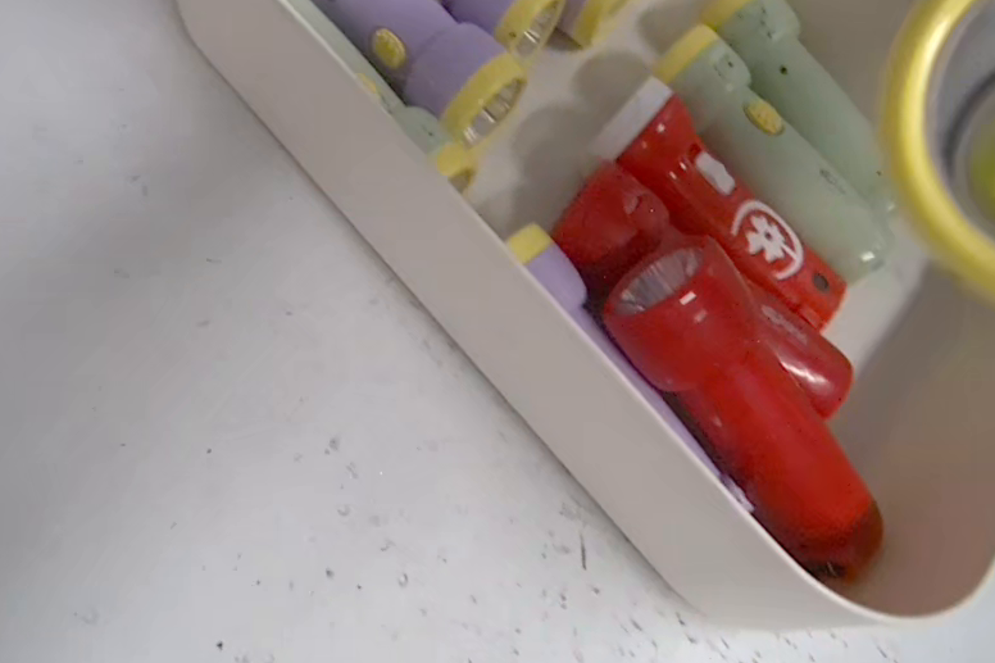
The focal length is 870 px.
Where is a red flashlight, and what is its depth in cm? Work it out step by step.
Pixel: (682, 317)
Opposite edges: (644, 259), (858, 572)
Size in pixels = sqrt((858 - 644)**2 + (572 - 259)**2) = 379 px
Physical size ~ 12.6 cm
Distance from the camera = focal length * physical size / size in pixels = 870 * 12.6 / 379 = 28.9 cm
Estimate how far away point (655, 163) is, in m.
0.344
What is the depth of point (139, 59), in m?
0.355
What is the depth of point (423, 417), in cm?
31.5
